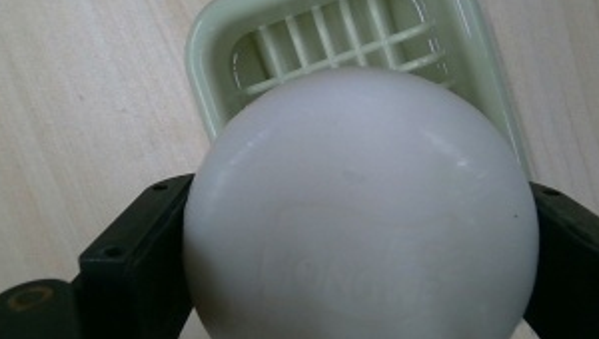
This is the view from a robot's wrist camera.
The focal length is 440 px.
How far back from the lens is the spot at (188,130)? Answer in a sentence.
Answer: The z-distance from the camera to the spot at (188,130) is 0.162 meters.
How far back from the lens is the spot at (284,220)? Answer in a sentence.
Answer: The z-distance from the camera to the spot at (284,220) is 0.067 meters.
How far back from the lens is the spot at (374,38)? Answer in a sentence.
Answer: The z-distance from the camera to the spot at (374,38) is 0.140 meters.
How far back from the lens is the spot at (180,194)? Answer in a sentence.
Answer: The z-distance from the camera to the spot at (180,194) is 0.085 meters.
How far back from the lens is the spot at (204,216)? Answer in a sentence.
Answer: The z-distance from the camera to the spot at (204,216) is 0.071 meters.
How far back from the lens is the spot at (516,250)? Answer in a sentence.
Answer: The z-distance from the camera to the spot at (516,250) is 0.069 meters.
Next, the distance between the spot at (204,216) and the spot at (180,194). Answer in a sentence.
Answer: The distance separating the spot at (204,216) and the spot at (180,194) is roughly 0.016 meters.
